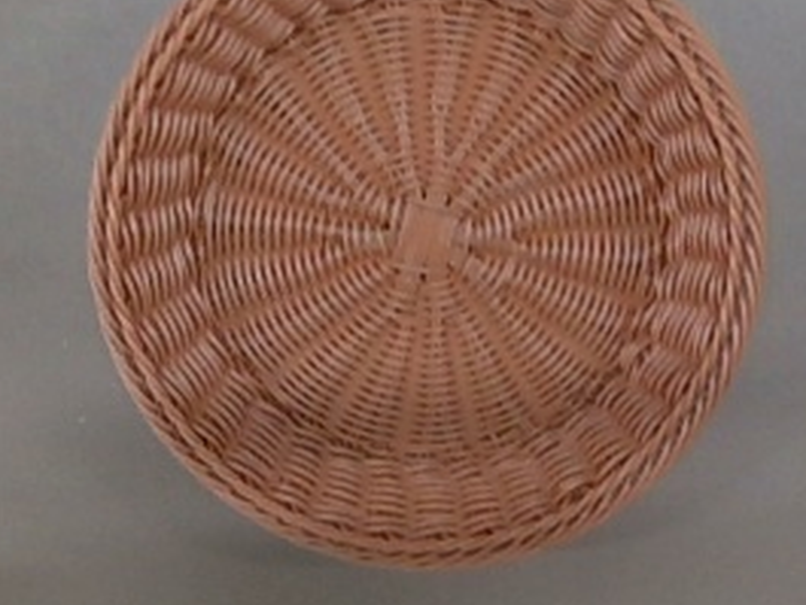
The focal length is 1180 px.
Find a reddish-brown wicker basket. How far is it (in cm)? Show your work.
Location: (427, 186)
Endpoints: (92, 228), (761, 228)
Span in pixels = 761 - 92 = 669 px
Actual span ≈ 28.8 cm
Depth = focal length * actual span / span in pixels = 1180 * 28.8 / 669 = 50.8 cm
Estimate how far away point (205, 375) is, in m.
0.548
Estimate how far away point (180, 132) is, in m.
0.523
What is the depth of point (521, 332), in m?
0.561
